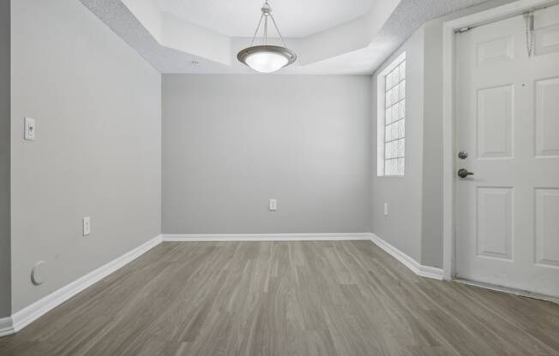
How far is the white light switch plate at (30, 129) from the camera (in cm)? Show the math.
Edges: (29, 117), (29, 140)
Actual size ≈ 13.4 cm
Size in pixels = 140 - 117 = 23 px
Focal length ≈ 270 px
Depth = focal length · actual size / size in pixels = 270 · 13.4 / 23 = 157.3 cm
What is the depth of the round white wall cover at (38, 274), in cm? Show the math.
Edges: (39, 260), (37, 286)
Actual size ≈ 15.4 cm
Size in pixels = √((39 - 37)² + (286 - 260)²) = 26 px
Depth = focal length · actual size / size in pixels = 270 · 15.4 / 26 = 159.9 cm
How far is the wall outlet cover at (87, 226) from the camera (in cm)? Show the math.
Edges: (86, 216), (87, 236)
Actual size ≈ 15.1 cm
Size in pixels = √((87 - 86)² + (236 - 216)²) = 20 px
Depth = focal length · actual size / size in pixels = 270 · 15.1 / 20 = 203.8 cm
